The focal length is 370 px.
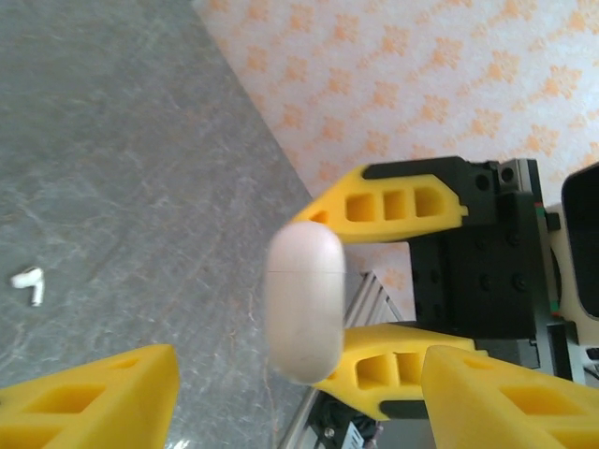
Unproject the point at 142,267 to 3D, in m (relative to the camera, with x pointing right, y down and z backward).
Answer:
(-0.170, 0.048, -0.410)

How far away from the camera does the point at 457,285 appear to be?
0.163 metres

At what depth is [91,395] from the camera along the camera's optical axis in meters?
0.068

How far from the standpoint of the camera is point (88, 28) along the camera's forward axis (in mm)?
494

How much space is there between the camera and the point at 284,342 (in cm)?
9.1

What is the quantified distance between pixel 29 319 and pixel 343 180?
31.5 cm

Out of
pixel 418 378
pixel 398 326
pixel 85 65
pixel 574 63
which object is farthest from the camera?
pixel 574 63

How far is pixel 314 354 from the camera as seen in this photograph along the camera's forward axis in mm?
90

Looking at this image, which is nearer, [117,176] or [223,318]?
[117,176]

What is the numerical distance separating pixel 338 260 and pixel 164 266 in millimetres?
376

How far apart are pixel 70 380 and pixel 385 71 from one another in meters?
0.721

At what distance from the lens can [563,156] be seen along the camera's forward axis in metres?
0.626

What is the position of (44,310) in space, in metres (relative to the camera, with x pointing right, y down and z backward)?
(-0.220, 0.074, -0.320)

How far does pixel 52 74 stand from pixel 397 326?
0.476 meters

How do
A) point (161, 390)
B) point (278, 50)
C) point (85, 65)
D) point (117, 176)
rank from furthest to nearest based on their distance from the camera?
point (278, 50)
point (85, 65)
point (117, 176)
point (161, 390)

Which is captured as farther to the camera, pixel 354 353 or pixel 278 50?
pixel 278 50

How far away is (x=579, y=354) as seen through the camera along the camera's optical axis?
0.426 feet

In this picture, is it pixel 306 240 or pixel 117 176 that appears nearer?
pixel 306 240

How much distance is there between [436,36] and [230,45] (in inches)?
16.34

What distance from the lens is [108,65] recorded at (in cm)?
49.3

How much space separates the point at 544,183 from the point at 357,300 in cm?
40.3

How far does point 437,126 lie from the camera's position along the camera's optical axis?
0.685 meters

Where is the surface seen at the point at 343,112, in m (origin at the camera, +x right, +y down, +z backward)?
(0.097, -0.227, -0.742)
